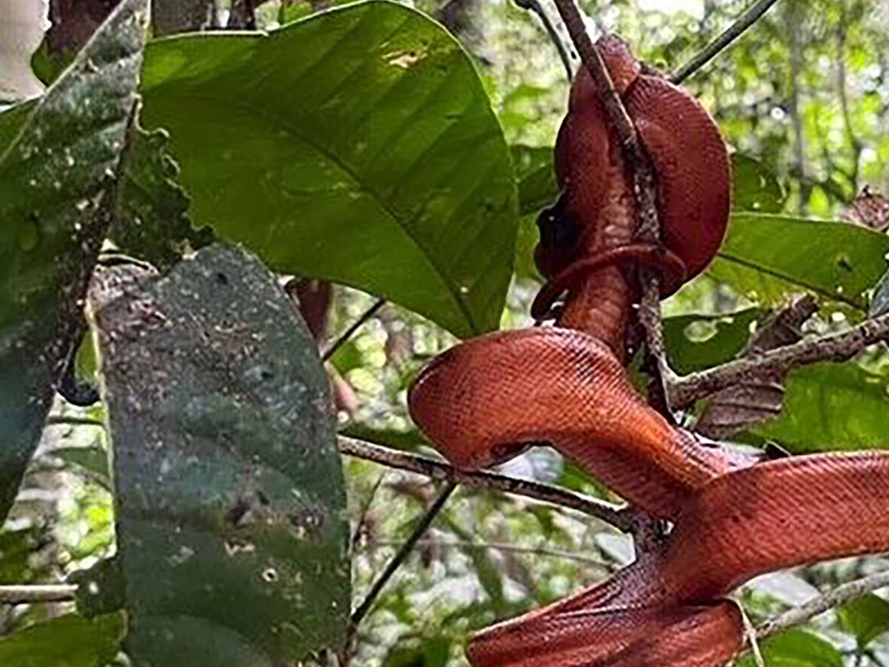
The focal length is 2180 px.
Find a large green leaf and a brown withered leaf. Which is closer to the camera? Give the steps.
Large green leaf: at (221, 486), depth ≈ 82.9 cm
Brown withered leaf: at (757, 384), depth ≈ 112.8 cm
Compare the depths: 82.9 < 112.8
Closer: large green leaf
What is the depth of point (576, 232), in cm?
114.7
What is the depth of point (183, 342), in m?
0.859
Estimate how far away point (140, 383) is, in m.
0.839
